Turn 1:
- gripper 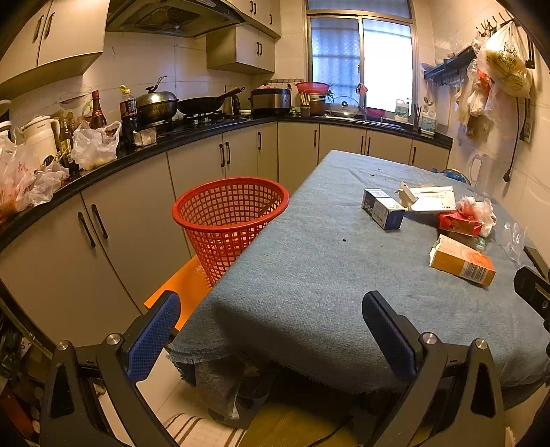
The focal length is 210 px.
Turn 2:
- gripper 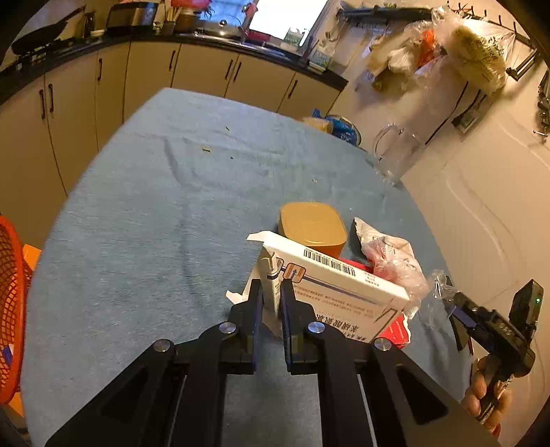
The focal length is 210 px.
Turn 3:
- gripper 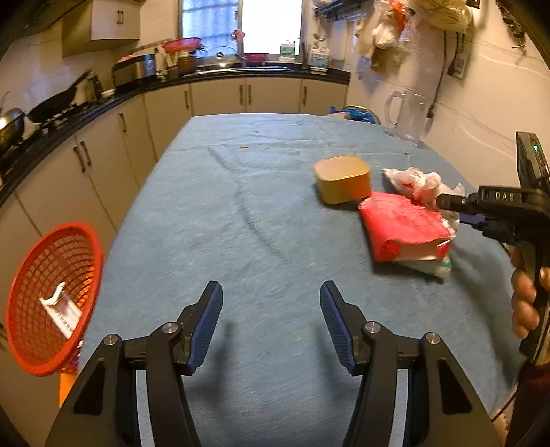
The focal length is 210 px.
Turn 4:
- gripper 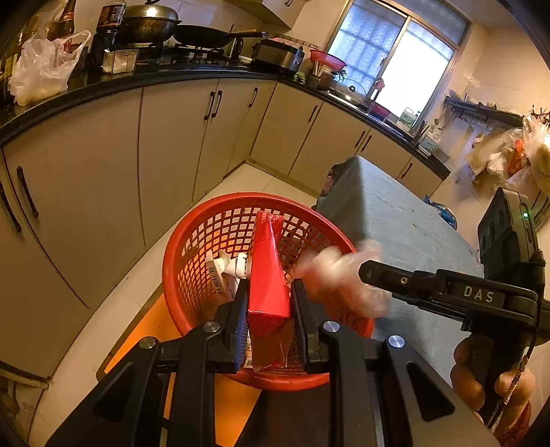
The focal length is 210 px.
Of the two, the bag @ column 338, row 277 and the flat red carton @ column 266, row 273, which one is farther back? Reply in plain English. Comparing the bag @ column 338, row 277 with the flat red carton @ column 266, row 273, the object at greater depth is the bag.
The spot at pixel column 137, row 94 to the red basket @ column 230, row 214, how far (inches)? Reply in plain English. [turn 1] The distance from the spot at pixel column 137, row 94 to the red basket @ column 230, row 214 is 45.8 in.
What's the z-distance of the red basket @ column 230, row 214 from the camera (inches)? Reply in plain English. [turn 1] The red basket @ column 230, row 214 sits 18.9 in from the camera.
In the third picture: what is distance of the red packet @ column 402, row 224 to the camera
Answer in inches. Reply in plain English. The red packet @ column 402, row 224 appears at a camera distance of 7.1 in.
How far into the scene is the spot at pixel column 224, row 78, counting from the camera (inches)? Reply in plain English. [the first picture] The spot at pixel column 224, row 78 sits 63.6 in from the camera.
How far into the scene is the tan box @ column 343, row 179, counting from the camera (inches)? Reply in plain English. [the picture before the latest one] Relative to the camera, the tan box @ column 343, row 179 sits at a depth of 8.7 in.
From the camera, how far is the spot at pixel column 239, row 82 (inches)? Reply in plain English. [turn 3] Relative to the camera, the spot at pixel column 239, row 82 sits at a depth of 45.7 in.
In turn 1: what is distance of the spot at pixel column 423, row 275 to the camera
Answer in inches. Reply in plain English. The spot at pixel column 423, row 275 lies at roughly 8.1 in from the camera.
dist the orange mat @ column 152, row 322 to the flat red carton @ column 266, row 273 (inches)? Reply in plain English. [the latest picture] The Euclidean distance from the orange mat @ column 152, row 322 to the flat red carton @ column 266, row 273 measures 10.2 in.
